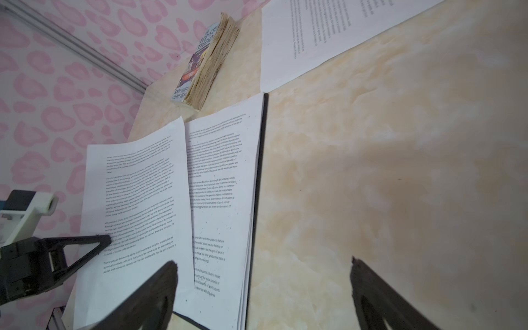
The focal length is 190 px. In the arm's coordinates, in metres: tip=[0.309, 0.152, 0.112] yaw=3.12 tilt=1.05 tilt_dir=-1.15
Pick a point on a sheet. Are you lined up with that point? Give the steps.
Sheet: pixel (136, 205)
Spot straight below the gripper: (326, 264)
Error right in the picture ~ -0.334 m
Error up in the picture ~ 0.091 m
Picture right, in the arm's axes = (cos(yaw), sin(yaw)) = (cos(3.12), sin(3.12)) = (-1.000, 0.022)
Picture up, in the arm's axes = (-sin(yaw), cos(yaw)) = (-0.022, -1.000)
Move = error right * picture right + error up * picture up = -0.334 * (-1.000, 0.022) + 0.091 * (-0.022, -1.000) = (0.332, -0.098) m
Target = tip + move = (0.309, 0.152) + (0.332, -0.098) = (0.641, 0.054) m
Length of the move = sqrt(0.332**2 + (-0.098)**2) = 0.346 m
Lined up (within 0.02 m)? 0.346 >= 0.02, so no
